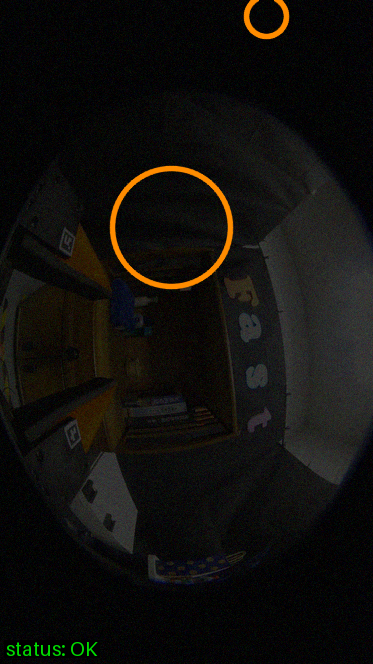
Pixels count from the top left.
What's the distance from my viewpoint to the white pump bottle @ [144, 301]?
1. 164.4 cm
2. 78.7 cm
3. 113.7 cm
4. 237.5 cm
2.

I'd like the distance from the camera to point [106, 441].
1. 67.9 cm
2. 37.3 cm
2.

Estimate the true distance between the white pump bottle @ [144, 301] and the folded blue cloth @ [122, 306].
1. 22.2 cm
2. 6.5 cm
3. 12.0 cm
1.

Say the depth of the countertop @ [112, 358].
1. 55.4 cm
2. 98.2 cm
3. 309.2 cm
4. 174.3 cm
1.

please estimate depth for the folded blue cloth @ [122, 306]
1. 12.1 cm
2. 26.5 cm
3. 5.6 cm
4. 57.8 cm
4.

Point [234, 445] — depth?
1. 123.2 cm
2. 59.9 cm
1.

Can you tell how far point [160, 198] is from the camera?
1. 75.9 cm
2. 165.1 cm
1.

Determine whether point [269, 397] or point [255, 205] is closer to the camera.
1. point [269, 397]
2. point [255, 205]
2.

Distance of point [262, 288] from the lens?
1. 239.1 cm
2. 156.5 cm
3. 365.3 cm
2.

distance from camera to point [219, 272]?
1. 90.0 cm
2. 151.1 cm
2.

